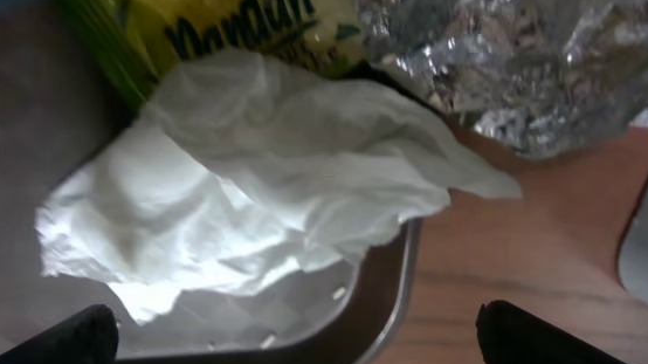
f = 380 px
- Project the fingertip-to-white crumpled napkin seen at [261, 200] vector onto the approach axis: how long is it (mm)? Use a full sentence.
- For the fingertips to be even with the white crumpled napkin seen at [261, 200], the arm must advance 17 mm.
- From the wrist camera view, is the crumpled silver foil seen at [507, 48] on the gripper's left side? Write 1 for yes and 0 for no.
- 0
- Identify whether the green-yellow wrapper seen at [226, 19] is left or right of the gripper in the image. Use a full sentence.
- Aligning the TCP with the green-yellow wrapper seen at [226, 19] requires a shift to the left.
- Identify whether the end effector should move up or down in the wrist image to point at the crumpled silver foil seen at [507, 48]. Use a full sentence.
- To be aimed dead at the crumpled silver foil seen at [507, 48], I should move in my camera view up.
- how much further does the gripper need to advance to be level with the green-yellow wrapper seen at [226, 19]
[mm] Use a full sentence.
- Along where the gripper points, the separation between its tips and the green-yellow wrapper seen at [226, 19] is 33 mm.
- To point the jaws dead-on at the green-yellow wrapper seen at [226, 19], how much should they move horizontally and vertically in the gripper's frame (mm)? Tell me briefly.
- Shift 17 mm left and 69 mm up.
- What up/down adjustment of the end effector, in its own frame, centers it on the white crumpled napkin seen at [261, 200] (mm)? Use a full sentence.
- The up/down offset of the white crumpled napkin seen at [261, 200] from the tool axis, in the gripper's frame, is 26 mm up.
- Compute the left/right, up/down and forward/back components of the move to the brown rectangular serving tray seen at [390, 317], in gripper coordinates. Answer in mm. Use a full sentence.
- Move the gripper 35 mm right, 33 mm down and 36 mm forward.
